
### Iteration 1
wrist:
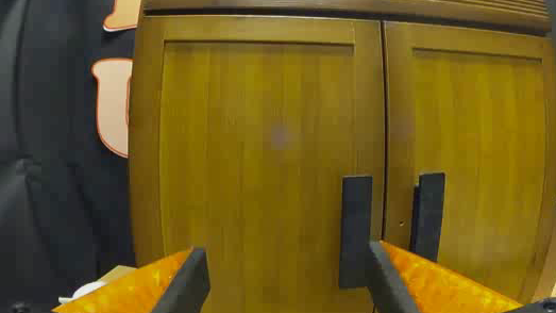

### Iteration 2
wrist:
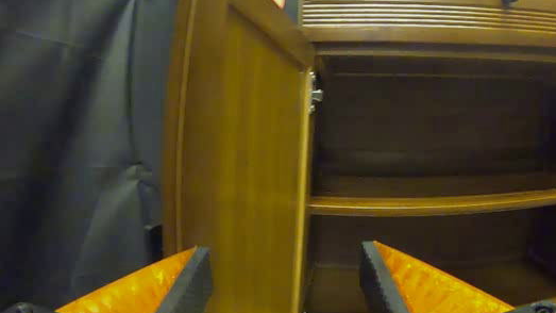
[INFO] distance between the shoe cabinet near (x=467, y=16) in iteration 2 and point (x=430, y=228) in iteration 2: 58.8 cm
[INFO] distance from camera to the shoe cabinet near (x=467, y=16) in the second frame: 35.9 cm
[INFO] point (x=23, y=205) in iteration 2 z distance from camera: 68.0 cm
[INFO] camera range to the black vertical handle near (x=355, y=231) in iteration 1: 33.7 cm
